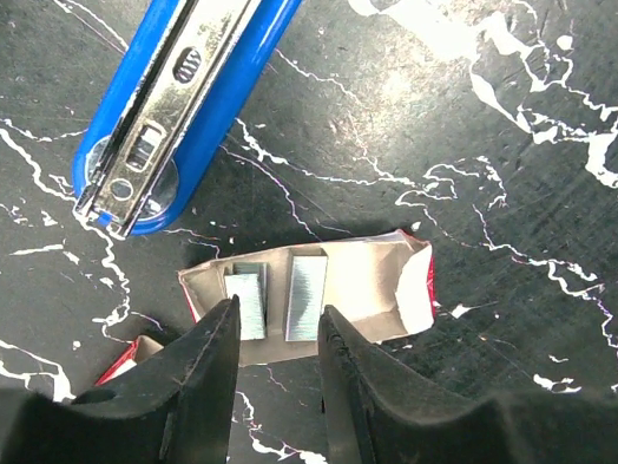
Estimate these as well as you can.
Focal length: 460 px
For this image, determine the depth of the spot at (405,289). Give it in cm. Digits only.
15.8
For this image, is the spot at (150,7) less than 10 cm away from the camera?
no
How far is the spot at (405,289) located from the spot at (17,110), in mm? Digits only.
137
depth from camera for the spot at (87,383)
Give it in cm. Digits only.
18.1
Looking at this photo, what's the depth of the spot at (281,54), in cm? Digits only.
14.1
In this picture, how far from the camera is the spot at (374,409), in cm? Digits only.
6.4
